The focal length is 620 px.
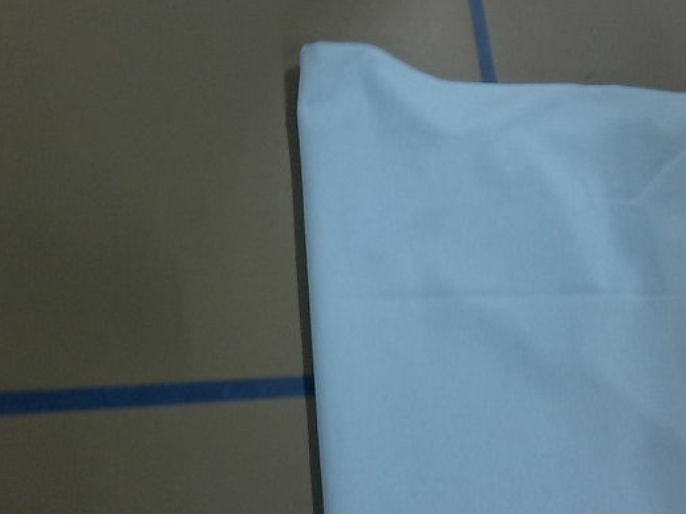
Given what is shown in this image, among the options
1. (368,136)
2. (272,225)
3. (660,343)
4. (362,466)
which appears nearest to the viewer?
(362,466)

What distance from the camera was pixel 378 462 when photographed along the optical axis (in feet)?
0.96

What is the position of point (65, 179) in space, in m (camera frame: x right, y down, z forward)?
(-0.130, -0.036, 0.287)

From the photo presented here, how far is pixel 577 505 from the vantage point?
1.045 feet

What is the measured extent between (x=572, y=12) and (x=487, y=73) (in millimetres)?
89

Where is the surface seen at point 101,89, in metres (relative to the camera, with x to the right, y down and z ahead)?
(-0.120, -0.083, 0.303)

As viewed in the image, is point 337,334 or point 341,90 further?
point 341,90

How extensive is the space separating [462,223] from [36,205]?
0.22 m

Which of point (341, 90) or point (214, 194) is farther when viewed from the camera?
point (341, 90)

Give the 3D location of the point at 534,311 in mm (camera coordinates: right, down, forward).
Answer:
(105, 30, 343)

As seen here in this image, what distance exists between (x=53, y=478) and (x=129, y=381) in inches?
1.88

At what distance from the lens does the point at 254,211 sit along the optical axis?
0.31 meters

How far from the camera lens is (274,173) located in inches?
12.54

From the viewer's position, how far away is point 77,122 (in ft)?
0.97

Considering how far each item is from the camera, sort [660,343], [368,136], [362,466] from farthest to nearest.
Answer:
1. [660,343]
2. [368,136]
3. [362,466]

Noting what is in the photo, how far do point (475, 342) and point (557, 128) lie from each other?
149 millimetres

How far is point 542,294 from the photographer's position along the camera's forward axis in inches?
13.66

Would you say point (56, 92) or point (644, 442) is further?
point (644, 442)

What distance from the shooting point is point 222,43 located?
1.078 feet

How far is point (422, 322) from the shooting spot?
32.1 cm

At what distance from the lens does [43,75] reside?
0.972ft

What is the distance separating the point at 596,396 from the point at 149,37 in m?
0.30

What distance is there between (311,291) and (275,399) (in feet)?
0.18
